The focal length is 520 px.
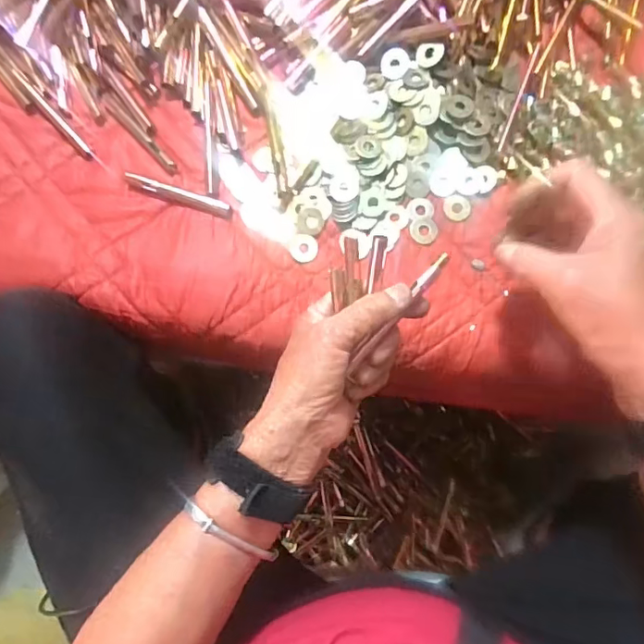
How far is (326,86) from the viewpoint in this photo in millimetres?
461

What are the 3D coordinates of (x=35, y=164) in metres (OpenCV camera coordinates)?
(-0.241, -0.130, 0.450)

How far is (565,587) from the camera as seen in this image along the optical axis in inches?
26.67

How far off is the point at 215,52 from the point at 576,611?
77.5 centimetres

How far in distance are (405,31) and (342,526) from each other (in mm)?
544

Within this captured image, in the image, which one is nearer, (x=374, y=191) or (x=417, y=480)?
(x=374, y=191)

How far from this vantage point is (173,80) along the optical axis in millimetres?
458

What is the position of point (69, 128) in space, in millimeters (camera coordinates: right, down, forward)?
(-212, -159, 454)

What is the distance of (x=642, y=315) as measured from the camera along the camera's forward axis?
289 mm

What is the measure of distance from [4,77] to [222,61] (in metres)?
0.185

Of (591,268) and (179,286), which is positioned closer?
(591,268)

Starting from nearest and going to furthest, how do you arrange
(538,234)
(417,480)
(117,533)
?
(538,234) → (117,533) → (417,480)

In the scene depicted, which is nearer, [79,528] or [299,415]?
[299,415]

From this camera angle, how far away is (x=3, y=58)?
18.24 inches

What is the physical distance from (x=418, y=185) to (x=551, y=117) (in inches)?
4.61

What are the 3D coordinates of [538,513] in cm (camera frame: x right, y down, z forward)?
(30.6, 27.3, 71.4)

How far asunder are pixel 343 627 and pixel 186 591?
0.397 feet

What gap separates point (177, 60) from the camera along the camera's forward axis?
45.8 cm

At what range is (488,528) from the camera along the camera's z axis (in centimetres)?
74.3

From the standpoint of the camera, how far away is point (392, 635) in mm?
331

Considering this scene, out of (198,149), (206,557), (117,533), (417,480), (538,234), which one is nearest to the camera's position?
(206,557)

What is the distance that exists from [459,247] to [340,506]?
1.235 ft

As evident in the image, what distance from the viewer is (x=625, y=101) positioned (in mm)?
459
